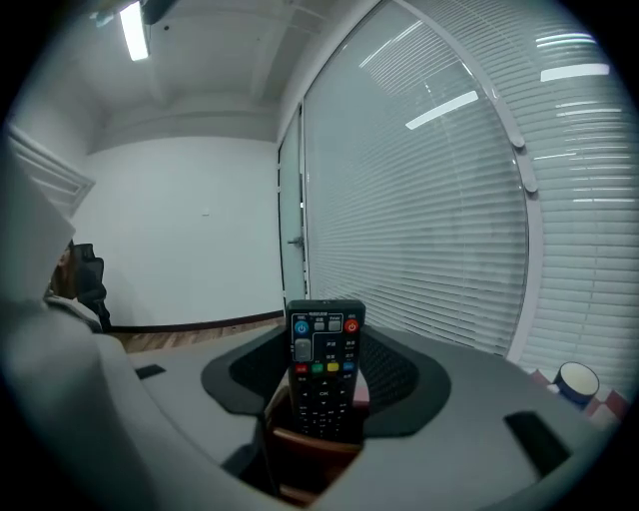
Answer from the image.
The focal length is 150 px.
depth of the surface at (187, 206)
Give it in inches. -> Approximately 55.2 in
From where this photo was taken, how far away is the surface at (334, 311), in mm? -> Approximately 90 mm
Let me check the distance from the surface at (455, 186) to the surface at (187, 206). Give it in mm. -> Approximately 2289 mm
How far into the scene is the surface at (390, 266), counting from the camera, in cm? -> Approximately 48.9 cm
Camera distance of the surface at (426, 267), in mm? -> Approximately 378 mm
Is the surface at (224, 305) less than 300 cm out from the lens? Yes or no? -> Yes
